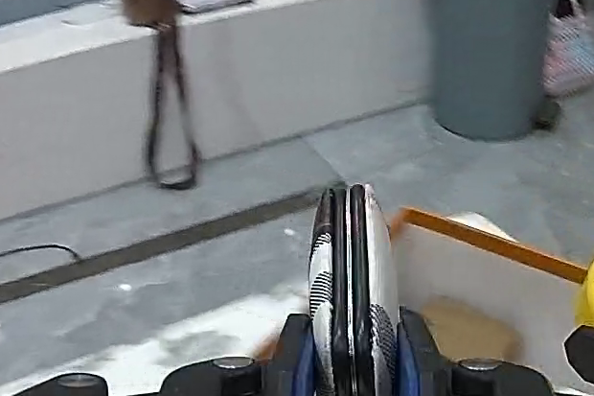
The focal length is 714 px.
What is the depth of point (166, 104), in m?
1.339
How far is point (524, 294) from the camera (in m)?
0.397
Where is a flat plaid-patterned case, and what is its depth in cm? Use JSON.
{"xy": [357, 357], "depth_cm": 11.0}
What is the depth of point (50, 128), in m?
1.242
